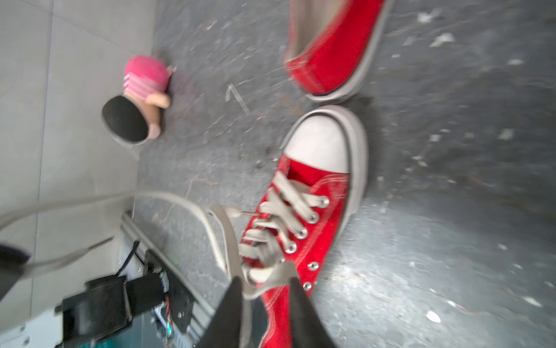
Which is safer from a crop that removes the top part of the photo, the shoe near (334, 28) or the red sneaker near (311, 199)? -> the red sneaker
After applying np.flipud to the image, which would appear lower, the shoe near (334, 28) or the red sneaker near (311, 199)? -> the shoe
